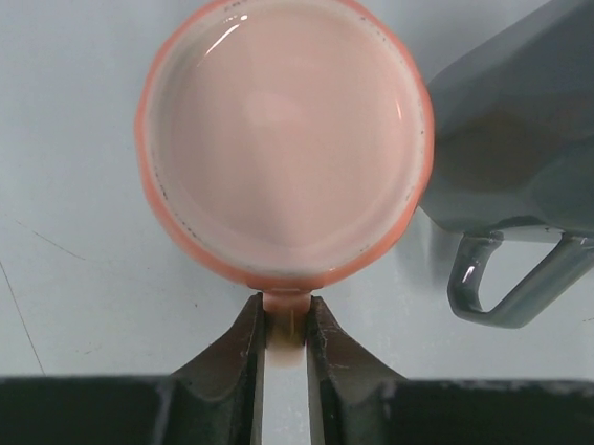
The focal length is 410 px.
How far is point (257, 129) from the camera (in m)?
0.108
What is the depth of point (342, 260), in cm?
11.0
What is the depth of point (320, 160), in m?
0.109
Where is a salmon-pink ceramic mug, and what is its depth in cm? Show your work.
Location: (285, 119)
Edge pixels: (177, 30), (391, 244)
Apparent span = sqrt((391 - 177)^2 + (244 - 30)^2) = 303 px
Real span ≈ 7.9 cm
Distance = focal length * real span / apparent span = 410 * 7.9 / 303 = 10.7 cm
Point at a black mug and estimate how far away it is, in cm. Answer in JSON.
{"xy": [530, 105], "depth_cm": 10.7}
